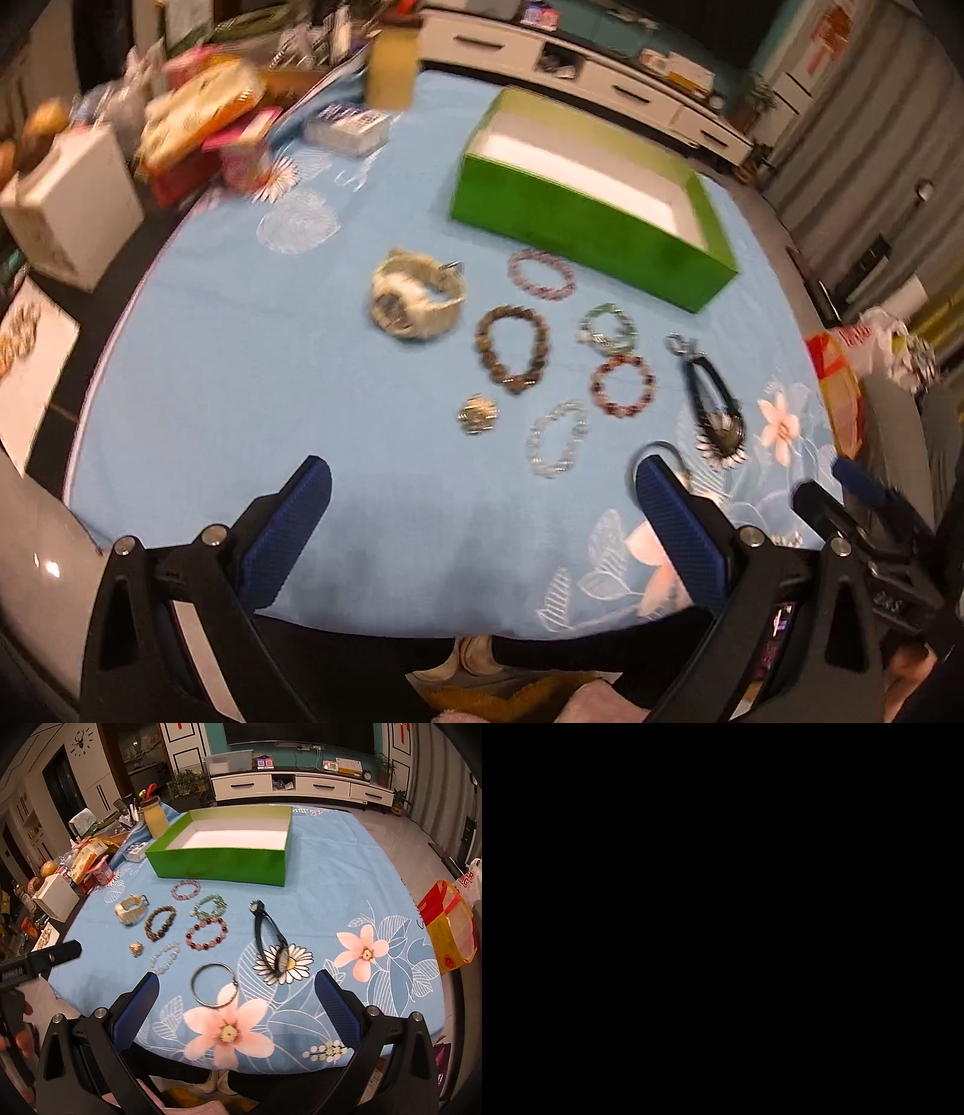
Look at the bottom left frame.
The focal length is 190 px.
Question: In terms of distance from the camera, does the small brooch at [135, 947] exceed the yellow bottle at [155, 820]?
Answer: No.

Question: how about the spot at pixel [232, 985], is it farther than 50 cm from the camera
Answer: No.

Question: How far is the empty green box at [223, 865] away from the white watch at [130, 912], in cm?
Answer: Estimated: 18.5 cm.

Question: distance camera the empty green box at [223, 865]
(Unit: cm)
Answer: Approximately 30.4 cm.

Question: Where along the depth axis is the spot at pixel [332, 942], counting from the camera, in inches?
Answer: Somewhere near 9.1 in.

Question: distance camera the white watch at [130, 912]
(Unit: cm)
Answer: 28.9 cm or so.

